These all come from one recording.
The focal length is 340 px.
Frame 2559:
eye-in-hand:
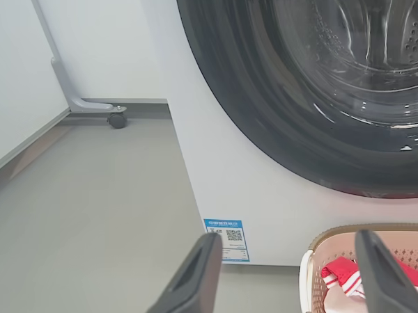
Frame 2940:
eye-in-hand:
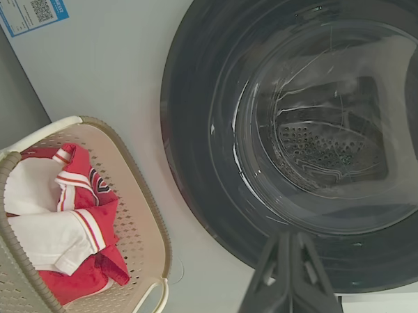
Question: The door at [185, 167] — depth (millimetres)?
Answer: 408 millimetres

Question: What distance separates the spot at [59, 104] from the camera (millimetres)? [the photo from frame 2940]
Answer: 497 millimetres

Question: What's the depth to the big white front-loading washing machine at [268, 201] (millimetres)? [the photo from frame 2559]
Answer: 452 millimetres

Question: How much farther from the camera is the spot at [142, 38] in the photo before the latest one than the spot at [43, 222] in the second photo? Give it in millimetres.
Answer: 520 millimetres

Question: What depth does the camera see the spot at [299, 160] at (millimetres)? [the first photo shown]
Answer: 364 millimetres

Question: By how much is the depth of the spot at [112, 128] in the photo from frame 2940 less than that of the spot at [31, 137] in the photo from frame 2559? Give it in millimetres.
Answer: 550 millimetres

